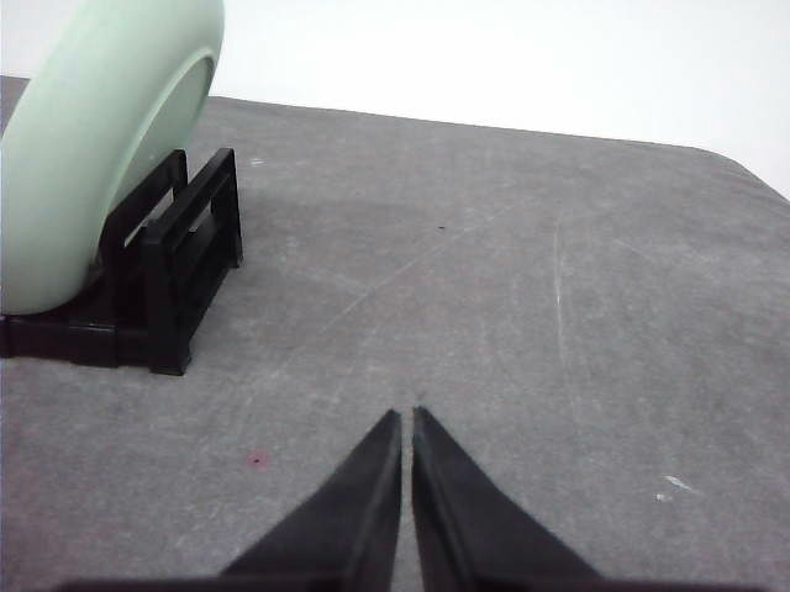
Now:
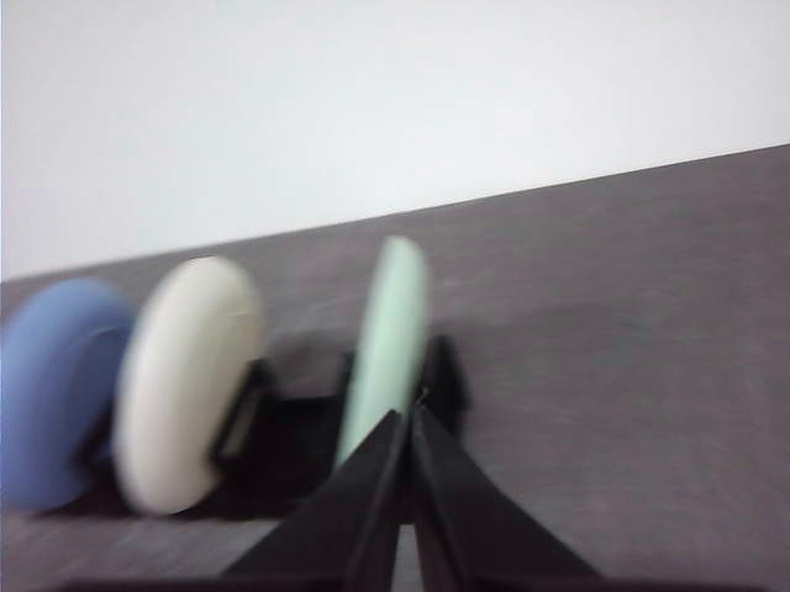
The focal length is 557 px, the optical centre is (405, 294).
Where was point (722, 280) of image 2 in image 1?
[541, 214]
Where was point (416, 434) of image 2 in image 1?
on the gripper
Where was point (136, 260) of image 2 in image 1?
out of view
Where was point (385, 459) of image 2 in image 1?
on the gripper
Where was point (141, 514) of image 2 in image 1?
out of view
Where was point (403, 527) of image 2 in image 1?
[98, 369]
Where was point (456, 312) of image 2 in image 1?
[255, 185]
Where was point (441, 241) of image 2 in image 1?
[259, 127]
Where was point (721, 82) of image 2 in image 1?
[572, 55]
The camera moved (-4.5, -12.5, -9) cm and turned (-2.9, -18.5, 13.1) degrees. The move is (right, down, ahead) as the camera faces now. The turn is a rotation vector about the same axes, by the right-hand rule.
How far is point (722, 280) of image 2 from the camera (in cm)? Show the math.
Match in image 1: (541, 214)
Lens distortion: small
With the camera's turn undone = (541, 214) rotated by (2.9, 18.5, -13.1) degrees = (727, 116)
Parallax in y = 116 - 280 = -164 px
Pixels from centre = 116 - 294 = -178 px
Depth = (focal length * move down - pixels from centre * move ahead) / parallax = (557 * (-12.5) - (-178) * (-9)) / (-164) = (-6962.5 - 1602) / (-164) = -8564.5 / (-164) = 52.2 cm
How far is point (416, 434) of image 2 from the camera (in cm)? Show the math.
Match in image 1: it moves with the camera, so can't triangulate
Estimated depth: about 11.1 cm
